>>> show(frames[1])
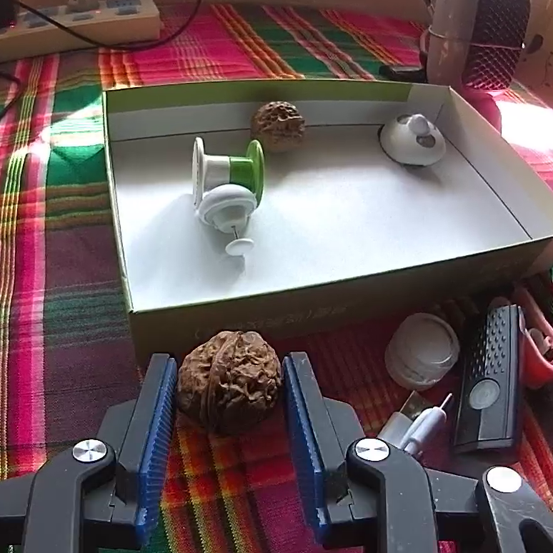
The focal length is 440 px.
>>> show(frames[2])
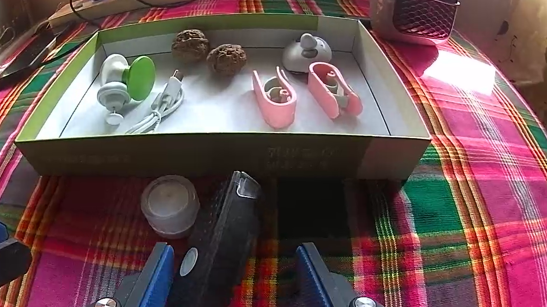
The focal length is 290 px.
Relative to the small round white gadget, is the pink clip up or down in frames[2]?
Up
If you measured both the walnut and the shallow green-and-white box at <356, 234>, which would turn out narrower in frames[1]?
The walnut
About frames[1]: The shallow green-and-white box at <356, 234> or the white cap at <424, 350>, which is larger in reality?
The shallow green-and-white box
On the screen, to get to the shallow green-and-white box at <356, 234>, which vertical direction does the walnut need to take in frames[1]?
Up
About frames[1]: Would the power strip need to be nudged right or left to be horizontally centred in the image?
Right
